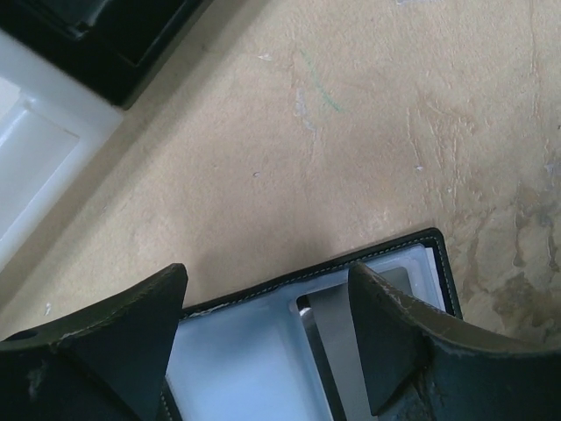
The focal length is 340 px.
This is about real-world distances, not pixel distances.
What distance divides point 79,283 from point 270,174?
104 mm

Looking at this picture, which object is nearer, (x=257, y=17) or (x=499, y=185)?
(x=257, y=17)

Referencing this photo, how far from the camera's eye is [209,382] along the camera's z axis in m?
0.17

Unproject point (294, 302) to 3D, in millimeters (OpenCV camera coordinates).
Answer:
(5, 43, 167)

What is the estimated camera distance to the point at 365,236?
6.65 inches

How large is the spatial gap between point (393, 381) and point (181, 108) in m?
0.13

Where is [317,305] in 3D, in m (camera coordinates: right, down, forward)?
(0.016, 0.046, 0.169)

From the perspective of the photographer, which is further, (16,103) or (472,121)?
(472,121)

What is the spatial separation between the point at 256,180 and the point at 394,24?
96 millimetres

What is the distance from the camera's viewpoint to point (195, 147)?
15.5cm

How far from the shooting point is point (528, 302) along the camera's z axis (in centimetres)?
18.3

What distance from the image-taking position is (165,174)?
0.511ft

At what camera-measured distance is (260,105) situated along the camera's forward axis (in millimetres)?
155

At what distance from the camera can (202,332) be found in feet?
0.54

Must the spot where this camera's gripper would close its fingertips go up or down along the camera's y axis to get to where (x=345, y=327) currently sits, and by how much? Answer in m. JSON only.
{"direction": "down", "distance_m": 0.033}

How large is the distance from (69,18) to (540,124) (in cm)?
20.5

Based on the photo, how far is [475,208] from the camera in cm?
17.2

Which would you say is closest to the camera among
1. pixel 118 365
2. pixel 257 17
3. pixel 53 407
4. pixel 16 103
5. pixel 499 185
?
pixel 53 407

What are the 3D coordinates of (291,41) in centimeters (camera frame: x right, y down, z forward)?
(0.3, -7.7, 15.2)

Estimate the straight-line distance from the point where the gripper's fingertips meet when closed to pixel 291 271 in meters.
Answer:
0.02

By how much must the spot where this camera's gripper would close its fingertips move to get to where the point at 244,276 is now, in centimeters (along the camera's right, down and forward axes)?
(-1.2, 0.6, 1.8)

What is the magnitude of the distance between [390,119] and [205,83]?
87 mm

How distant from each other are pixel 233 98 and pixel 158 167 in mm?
46

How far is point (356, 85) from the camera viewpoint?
0.518 ft

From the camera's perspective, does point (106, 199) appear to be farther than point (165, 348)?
Yes

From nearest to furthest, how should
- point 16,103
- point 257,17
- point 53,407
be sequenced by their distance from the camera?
1. point 53,407
2. point 16,103
3. point 257,17

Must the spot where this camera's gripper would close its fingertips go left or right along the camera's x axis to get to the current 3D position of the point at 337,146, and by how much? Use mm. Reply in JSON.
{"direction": "right", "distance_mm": 33}
